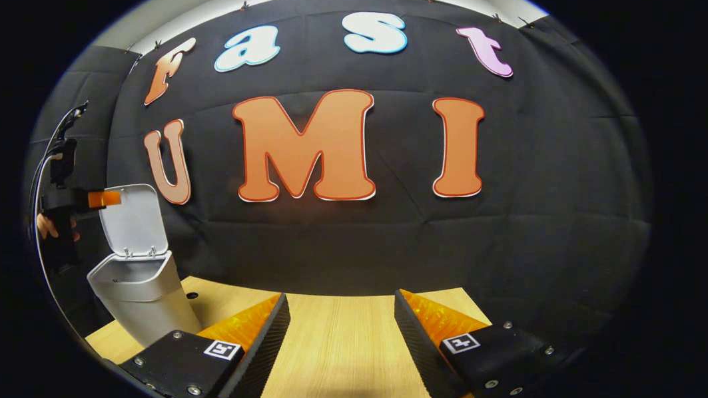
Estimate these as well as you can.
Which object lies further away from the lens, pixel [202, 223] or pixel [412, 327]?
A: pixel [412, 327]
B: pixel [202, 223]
B

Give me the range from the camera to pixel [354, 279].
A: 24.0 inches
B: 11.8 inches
A

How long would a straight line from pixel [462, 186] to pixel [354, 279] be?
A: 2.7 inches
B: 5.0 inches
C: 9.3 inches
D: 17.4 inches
D

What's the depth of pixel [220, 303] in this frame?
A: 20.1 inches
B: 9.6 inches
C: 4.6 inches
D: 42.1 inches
A

